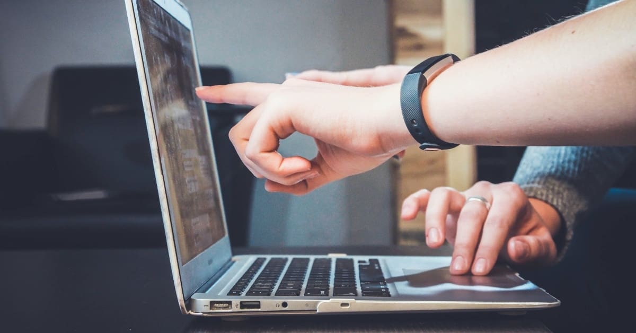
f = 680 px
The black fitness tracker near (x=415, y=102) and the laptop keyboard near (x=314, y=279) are 13.9 centimeters apart.
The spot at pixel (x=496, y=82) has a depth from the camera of 40.8 centimeters.
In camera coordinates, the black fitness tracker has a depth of 43.1 centimeters.
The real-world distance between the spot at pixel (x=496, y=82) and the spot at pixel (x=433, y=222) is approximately 12.7 centimeters.
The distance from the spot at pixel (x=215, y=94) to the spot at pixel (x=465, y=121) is 18.6 centimeters.
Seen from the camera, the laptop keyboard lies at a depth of 46.6 centimeters.
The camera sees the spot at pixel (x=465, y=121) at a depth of 42.3 centimeters.
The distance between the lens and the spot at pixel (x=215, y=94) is 50.0 centimeters.
